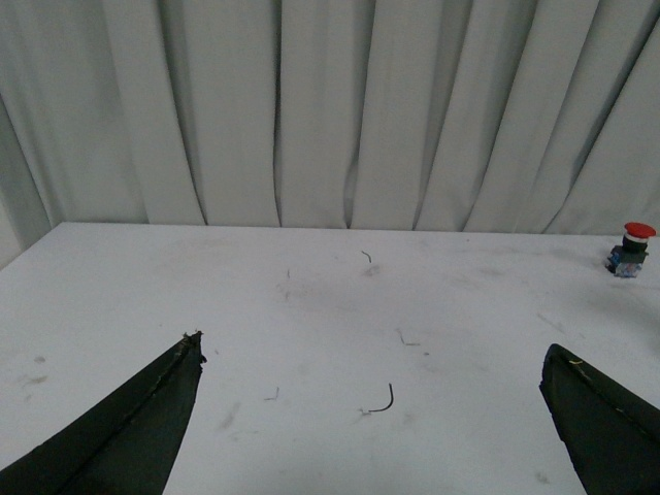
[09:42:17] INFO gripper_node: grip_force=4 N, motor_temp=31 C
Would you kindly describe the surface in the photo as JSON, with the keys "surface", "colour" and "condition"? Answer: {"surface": "table", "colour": "white", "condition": "scuffed and marked"}
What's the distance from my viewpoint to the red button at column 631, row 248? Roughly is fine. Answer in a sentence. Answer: The red button at column 631, row 248 is at a depth of 0.58 m.
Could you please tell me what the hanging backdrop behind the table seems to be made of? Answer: Pale grey fabric
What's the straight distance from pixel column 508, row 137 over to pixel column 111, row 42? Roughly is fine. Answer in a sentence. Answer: In the real scene, pixel column 508, row 137 and pixel column 111, row 42 are separated by 0.54 m, point to point.
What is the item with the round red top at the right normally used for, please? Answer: Stopping a machine in an emergency
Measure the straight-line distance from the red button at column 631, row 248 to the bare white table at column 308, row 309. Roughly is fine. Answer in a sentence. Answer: The red button at column 631, row 248 and the bare white table at column 308, row 309 sit about 0.47 m from each other.
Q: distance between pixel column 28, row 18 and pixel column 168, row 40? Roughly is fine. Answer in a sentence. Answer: Pixel column 28, row 18 and pixel column 168, row 40 sit about 0.17 m from each other.
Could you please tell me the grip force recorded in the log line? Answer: 4 N
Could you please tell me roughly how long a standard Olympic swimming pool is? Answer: A standard Olympic swimming pool is 50 metres long.
